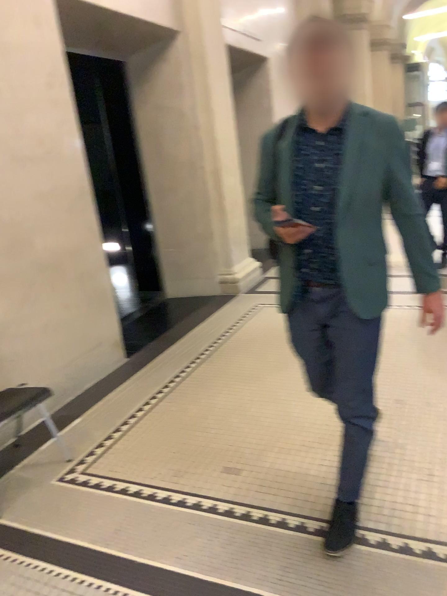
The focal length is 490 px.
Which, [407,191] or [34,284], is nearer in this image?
[407,191]

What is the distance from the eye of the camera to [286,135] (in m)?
1.82

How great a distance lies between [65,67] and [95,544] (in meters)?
3.00

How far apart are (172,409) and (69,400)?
81 cm

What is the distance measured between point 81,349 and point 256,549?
83.1 inches

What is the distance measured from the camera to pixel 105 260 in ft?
12.9

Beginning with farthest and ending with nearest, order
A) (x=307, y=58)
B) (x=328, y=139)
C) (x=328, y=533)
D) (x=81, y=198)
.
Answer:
(x=81, y=198) → (x=328, y=533) → (x=328, y=139) → (x=307, y=58)

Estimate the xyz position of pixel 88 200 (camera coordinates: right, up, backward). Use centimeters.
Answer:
(-100, 71, -364)

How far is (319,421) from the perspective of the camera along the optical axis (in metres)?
2.75

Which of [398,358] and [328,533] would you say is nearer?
[328,533]

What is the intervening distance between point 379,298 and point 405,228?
27 cm

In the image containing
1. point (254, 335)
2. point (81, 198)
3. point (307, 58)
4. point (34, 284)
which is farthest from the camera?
point (254, 335)

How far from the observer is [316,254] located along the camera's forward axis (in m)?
1.84

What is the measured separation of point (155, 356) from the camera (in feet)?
13.2

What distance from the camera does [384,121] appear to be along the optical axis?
5.74 feet

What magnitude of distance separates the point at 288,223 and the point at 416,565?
4.28 feet

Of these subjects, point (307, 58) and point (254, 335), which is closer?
point (307, 58)

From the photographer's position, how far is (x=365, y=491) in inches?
84.6

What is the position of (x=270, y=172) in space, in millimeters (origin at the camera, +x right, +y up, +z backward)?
(176, 477, -1906)

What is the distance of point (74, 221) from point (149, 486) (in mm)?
1957

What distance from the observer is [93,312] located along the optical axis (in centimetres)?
371

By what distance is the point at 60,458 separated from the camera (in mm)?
2736

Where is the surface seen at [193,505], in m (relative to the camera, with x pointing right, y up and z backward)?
(-0.14, -0.94, -2.22)
